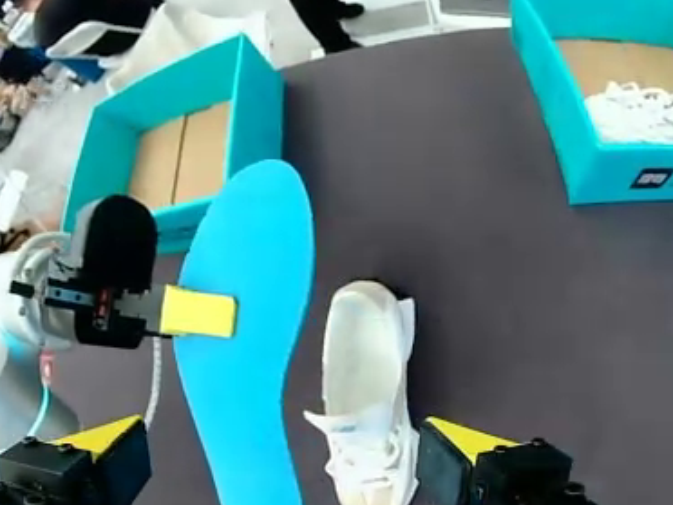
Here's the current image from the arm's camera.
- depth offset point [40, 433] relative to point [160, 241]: -296 millimeters.
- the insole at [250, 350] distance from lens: 190 millimeters.
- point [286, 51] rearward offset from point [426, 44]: 1188 millimeters.
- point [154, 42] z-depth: 1232 millimeters.
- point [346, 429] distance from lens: 295 millimeters.
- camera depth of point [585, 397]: 360 millimeters.
